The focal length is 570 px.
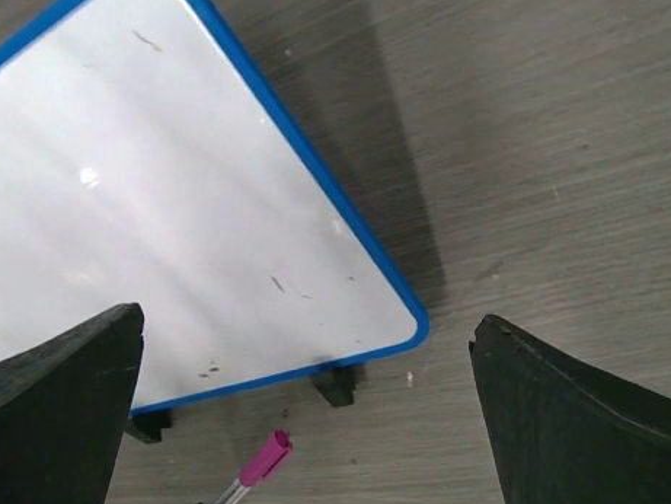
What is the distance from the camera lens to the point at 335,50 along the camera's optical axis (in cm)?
30.6

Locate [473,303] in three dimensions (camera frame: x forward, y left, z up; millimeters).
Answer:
(301, -72, -27)

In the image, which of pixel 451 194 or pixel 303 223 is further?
pixel 451 194

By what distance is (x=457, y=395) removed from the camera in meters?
0.313

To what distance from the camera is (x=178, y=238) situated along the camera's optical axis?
25.7 cm

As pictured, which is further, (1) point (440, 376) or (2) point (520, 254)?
(1) point (440, 376)

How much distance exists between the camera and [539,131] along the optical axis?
27.6cm

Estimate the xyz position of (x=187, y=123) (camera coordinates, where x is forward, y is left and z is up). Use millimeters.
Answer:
(213, 56, 49)

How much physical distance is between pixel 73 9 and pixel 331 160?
0.522 feet

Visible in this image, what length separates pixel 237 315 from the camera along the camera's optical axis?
0.291m

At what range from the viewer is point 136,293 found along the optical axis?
0.290 meters

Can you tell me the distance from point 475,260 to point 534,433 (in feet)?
0.642

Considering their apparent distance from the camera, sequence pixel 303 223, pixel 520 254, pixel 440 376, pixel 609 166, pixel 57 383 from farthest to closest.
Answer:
pixel 440 376, pixel 520 254, pixel 609 166, pixel 303 223, pixel 57 383

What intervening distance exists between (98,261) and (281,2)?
17.1cm

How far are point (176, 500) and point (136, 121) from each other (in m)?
0.301

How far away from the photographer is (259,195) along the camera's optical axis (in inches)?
9.22

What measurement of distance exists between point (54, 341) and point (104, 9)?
0.125 meters

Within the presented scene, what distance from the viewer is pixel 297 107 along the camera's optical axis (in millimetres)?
320

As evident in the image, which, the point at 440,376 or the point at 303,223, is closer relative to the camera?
the point at 303,223

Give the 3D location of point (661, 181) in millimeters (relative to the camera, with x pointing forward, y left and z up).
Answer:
(260, -147, 32)

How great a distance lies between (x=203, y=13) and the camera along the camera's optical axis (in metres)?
0.183

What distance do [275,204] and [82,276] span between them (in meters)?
0.119

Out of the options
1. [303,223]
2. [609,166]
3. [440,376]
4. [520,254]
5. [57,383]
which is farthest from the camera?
[440,376]
